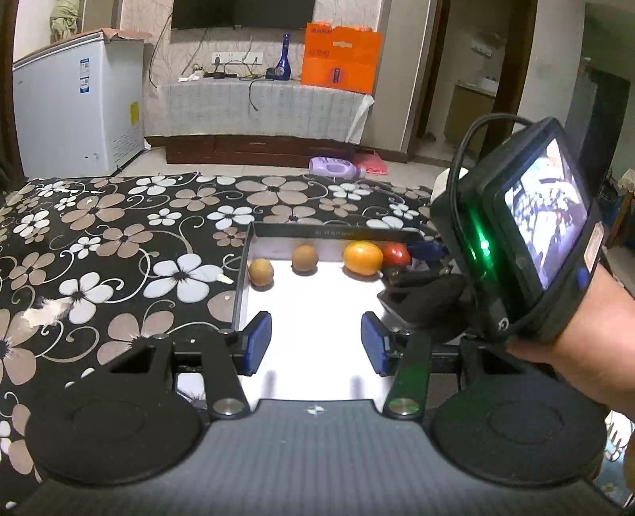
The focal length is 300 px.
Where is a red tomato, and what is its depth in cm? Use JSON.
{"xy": [395, 253], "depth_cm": 27.8}
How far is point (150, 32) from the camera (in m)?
1.371
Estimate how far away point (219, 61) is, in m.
1.626
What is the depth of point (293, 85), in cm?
144.2
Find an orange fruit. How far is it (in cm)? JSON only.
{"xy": [362, 257], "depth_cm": 26.9}
